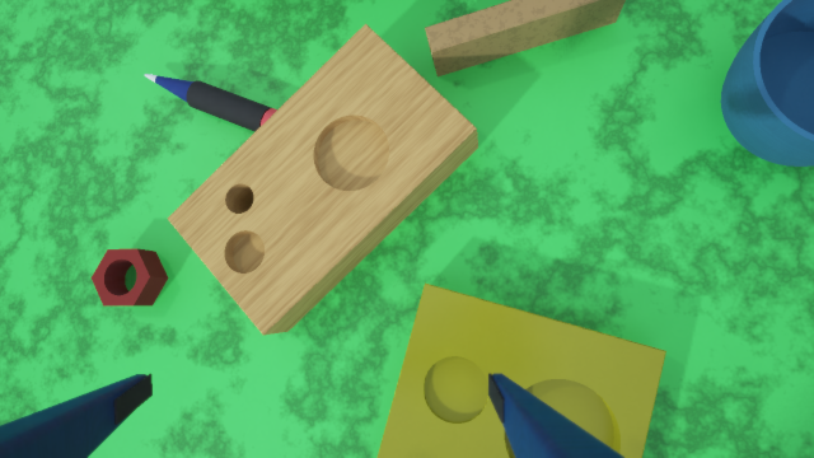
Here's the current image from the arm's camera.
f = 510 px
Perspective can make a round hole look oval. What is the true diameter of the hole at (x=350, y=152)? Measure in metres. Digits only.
0.040
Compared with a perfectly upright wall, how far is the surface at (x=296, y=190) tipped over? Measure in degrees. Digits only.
90
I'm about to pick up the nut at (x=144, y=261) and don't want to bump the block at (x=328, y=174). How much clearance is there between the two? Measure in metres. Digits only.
0.031
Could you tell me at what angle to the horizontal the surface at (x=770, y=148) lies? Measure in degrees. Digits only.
83
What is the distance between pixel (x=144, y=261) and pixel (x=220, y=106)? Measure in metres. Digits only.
0.098
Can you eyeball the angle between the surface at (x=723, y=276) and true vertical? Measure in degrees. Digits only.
90
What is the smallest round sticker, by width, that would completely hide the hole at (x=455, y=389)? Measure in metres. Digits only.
0.031
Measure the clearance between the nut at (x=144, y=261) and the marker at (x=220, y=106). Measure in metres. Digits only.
0.087
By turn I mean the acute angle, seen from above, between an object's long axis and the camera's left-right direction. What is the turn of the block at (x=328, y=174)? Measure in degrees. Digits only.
43
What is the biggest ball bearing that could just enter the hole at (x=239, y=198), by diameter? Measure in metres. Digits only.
0.016
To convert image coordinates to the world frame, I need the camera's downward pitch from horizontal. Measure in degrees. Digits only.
78
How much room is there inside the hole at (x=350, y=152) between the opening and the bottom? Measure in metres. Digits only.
0.007
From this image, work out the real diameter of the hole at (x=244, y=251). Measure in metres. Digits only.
0.022
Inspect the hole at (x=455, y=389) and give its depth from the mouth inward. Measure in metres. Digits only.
0.004
